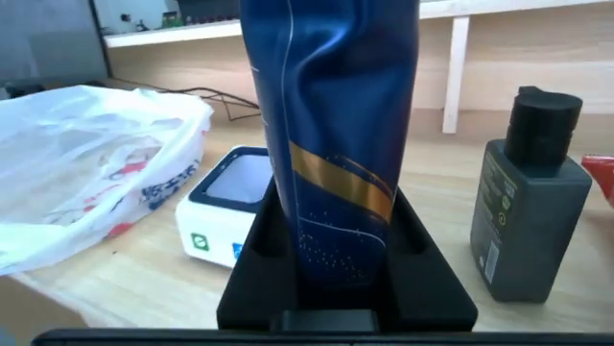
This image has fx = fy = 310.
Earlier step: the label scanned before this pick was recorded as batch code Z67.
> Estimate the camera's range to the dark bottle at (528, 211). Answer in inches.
approx. 7.0 inches
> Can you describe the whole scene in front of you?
A shiny dark blue package with a gold stripe is upright in the middle of the view, in front of a black gripper part, over a light wooden surface. To the left are a crumpled white plastic bag and a white device with a screen-like top, and to the right is a dark bottle with a black cap. Black cables and a pale wooden shelf or ledge are in the background.
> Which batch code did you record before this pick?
The recorded batch code was Z67.
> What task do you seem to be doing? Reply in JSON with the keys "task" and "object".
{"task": "apparently grasping or handling a package", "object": "shiny dark blue package with a gold stripe"}
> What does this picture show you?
It shows a glossy blue package close to the camera at a black gripper, with a plastic bag, a small white device and a dark bottle on a light wooden surface around it.
